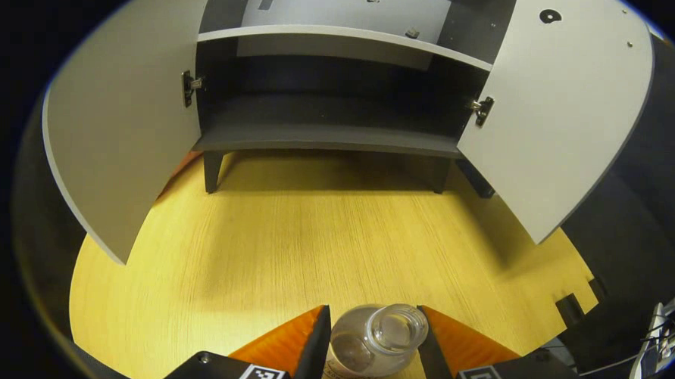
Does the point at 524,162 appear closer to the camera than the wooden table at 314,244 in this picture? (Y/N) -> Y.
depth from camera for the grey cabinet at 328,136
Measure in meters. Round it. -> Approximately 0.38 m.
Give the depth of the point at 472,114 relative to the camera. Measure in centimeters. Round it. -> Roughly 35 cm from the viewpoint.
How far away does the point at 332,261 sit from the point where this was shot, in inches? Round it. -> Roughly 13 in.
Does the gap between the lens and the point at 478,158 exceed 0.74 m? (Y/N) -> N.
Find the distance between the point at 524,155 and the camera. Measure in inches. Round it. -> Around 10 in.
